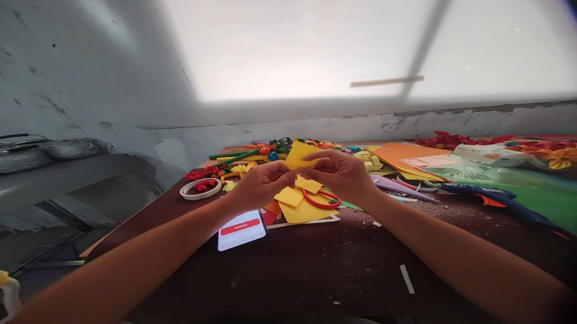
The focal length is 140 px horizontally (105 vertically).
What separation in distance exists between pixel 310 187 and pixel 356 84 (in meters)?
0.61

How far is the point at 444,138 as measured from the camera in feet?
1.92

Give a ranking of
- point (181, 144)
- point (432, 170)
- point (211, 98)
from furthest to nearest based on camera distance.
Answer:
point (181, 144), point (211, 98), point (432, 170)

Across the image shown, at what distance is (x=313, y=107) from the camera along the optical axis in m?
0.66

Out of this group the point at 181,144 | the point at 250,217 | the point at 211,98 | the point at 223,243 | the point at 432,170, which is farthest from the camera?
the point at 181,144

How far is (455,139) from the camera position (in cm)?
56.6

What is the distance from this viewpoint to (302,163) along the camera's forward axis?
0.23m

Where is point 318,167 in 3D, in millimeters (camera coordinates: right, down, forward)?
(49, 15, 248)

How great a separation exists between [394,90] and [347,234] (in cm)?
76.0

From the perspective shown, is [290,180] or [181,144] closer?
[290,180]

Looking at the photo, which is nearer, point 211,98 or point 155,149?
point 211,98

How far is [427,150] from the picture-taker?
1.762ft

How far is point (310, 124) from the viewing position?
0.71 m

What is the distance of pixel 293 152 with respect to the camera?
22.1cm

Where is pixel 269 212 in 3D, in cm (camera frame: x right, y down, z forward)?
(-4.1, 13.2, 27.3)

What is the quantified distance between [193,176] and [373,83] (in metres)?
0.81

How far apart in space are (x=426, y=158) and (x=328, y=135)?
416mm

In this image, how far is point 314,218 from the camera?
9.89 inches

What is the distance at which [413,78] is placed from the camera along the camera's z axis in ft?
1.87

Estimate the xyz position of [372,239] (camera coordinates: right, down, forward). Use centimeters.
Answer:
(12.6, 16.1, 21.8)

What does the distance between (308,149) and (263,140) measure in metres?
0.54

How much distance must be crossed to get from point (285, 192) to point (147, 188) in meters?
0.94

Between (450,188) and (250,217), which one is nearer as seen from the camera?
(250,217)
